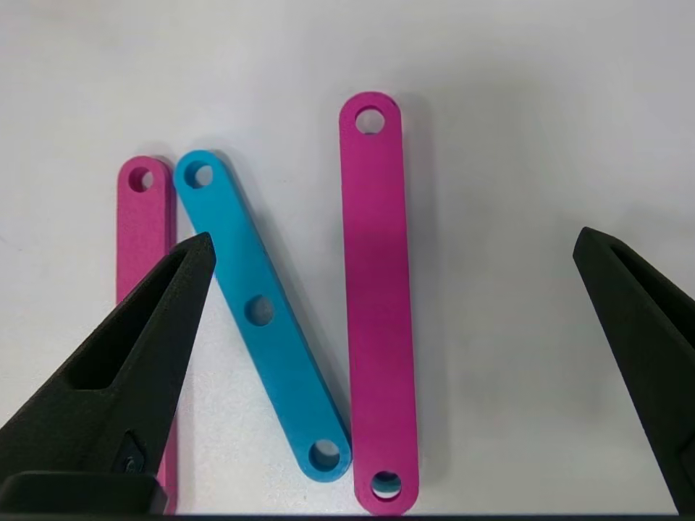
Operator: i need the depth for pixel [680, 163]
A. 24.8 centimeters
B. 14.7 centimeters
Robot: B
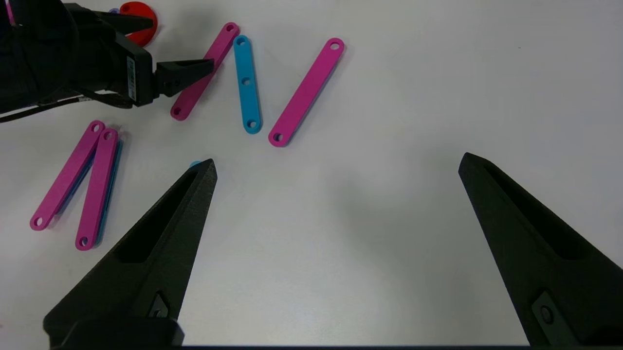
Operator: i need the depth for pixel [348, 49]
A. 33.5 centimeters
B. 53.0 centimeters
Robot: A
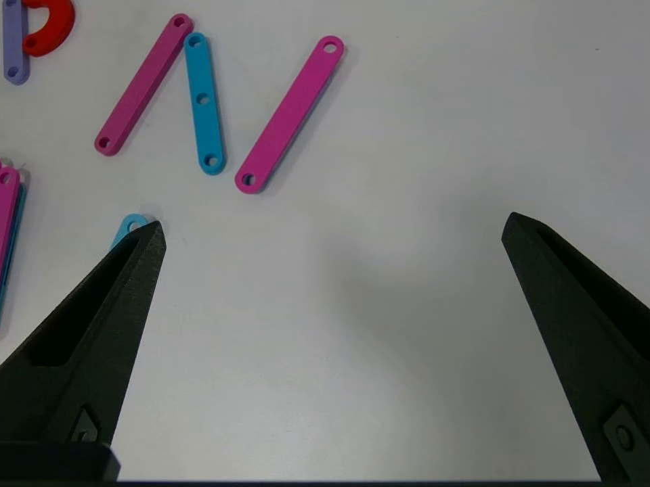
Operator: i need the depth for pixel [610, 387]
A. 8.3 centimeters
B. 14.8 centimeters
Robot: A
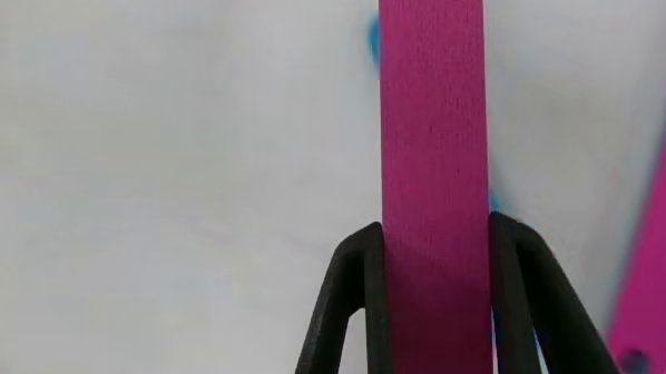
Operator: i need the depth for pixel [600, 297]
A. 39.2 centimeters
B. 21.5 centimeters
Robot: B
